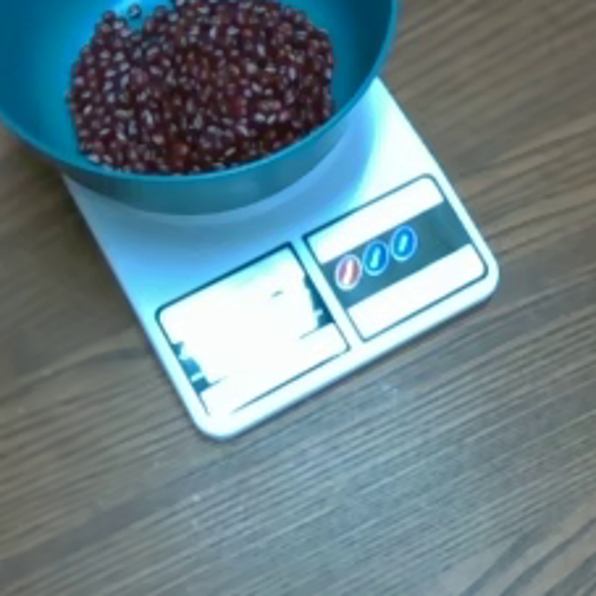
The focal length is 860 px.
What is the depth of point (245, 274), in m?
0.374
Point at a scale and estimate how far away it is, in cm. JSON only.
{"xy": [282, 290], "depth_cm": 37.4}
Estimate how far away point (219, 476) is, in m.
0.368
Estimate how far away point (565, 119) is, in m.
0.431
